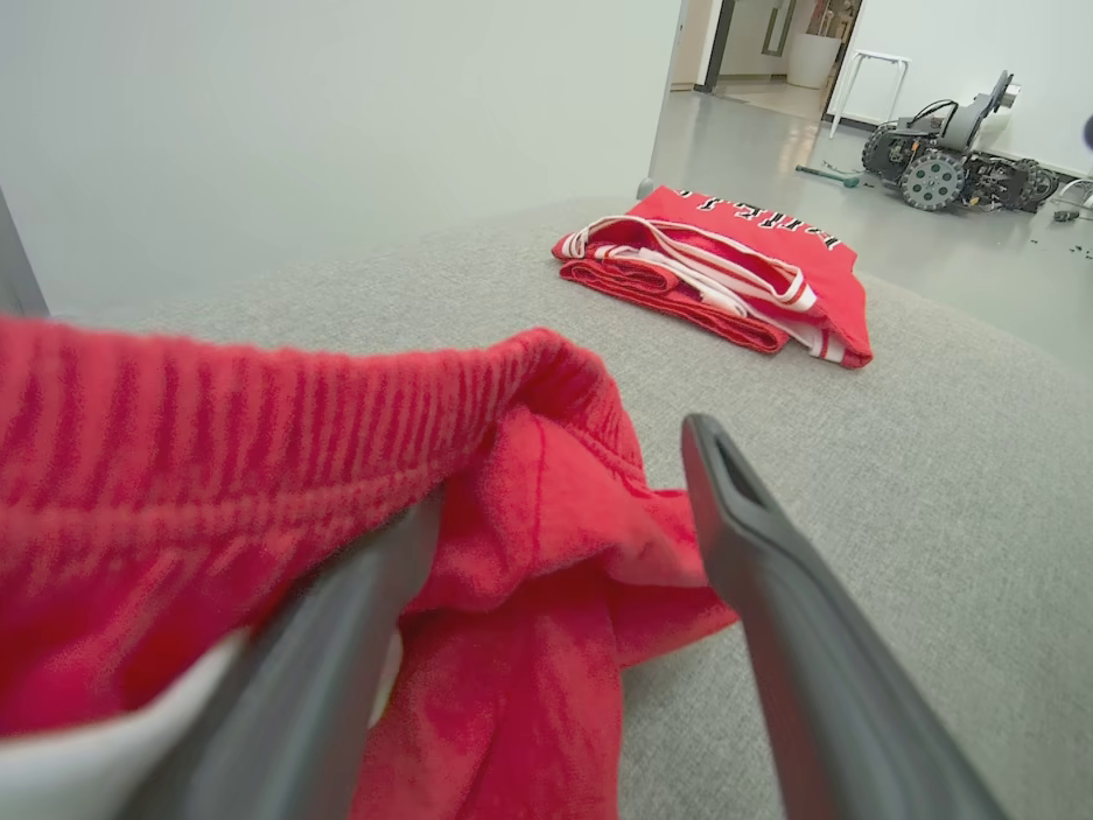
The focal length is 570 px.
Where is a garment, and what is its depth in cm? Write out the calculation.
Position in the image: (706, 258)
Edges: (602, 218), (865, 318)
Size in pixels = √((865 − 602)² + (318 − 218)²) = 281 px
True size ≈ 17.0 cm
Distance = focal length × true size / size in pixels = 570 × 17.0 / 281 = 34.5 cm
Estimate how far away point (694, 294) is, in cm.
35.1
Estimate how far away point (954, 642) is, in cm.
19.1
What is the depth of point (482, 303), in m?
0.327
